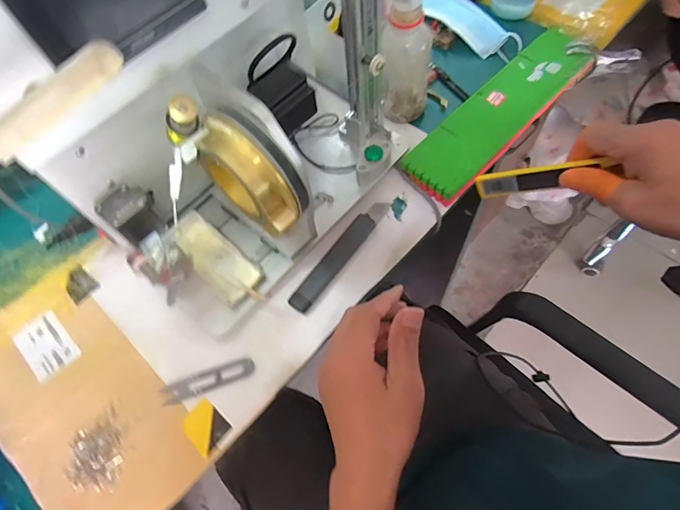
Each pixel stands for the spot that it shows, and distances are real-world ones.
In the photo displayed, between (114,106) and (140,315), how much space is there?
8.97 inches

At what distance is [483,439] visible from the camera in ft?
1.58

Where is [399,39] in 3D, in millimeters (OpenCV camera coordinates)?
(71, -256, 487)

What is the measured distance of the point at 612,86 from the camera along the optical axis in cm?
82.7

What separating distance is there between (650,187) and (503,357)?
1.530ft

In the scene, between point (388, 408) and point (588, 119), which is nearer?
point (388, 408)

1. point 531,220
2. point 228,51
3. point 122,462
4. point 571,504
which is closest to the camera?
point 571,504

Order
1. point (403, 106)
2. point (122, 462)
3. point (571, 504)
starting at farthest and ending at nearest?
point (403, 106), point (122, 462), point (571, 504)

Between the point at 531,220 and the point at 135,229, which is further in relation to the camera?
the point at 531,220

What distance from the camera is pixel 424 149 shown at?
1.710ft

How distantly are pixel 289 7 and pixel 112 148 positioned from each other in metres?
0.26

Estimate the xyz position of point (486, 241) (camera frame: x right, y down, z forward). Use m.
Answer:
(0.458, -0.044, 1.281)

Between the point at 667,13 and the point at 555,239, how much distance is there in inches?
27.14

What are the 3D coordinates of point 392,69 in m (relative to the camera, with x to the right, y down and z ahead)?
(0.065, -0.229, 0.503)

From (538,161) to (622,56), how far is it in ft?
1.74

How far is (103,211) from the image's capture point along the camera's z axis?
420mm

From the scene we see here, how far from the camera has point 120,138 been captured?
1.355ft

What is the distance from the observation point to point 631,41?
30.52 inches

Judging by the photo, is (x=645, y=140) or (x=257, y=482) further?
(x=257, y=482)

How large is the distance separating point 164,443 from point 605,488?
0.39 m

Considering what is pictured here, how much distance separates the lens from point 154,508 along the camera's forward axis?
15.42 inches

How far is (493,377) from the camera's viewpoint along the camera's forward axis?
0.61 m

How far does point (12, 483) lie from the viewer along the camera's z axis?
40.8cm
